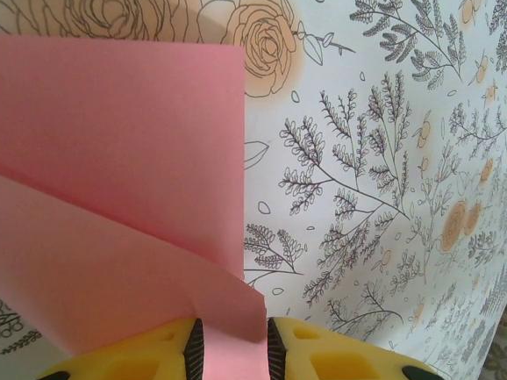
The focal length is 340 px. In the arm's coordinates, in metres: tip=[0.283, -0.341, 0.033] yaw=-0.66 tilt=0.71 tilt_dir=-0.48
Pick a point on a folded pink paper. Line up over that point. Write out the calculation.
Folded pink paper: at (95, 171)
Spot straight below the gripper: (222, 321)
Error right in the image ≈ -0.027 m
Error up in the image ≈ 0.048 m
Image right, in the arm's axes = (cos(yaw), sin(yaw)) = (cos(-0.66), sin(-0.66)) = (0.790, -0.613)
Image up, in the arm's axes = (-sin(yaw), cos(yaw)) = (0.613, 0.790)
Move = error right × image right + error up × image up = -0.027 × (0.790, -0.613) + 0.048 × (0.613, 0.790) = (0.008, 0.054) m
Goal = tip + move = (0.283, -0.341) + (0.008, 0.054) = (0.291, -0.287) m
Distance to move = √(0.008² + 0.054²) = 0.055 m
Lined up already (within 0.02 m)? 0.055 ≥ 0.02, so no
